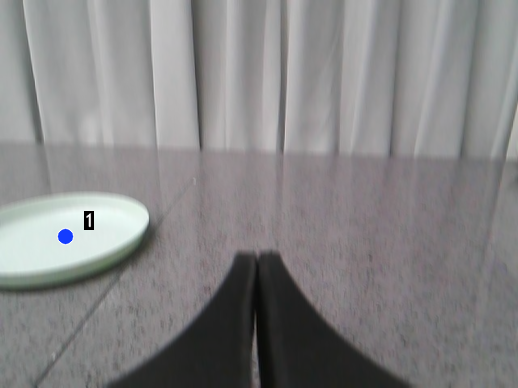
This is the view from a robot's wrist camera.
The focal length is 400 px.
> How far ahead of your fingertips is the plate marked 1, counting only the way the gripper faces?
287 mm
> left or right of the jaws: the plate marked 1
left
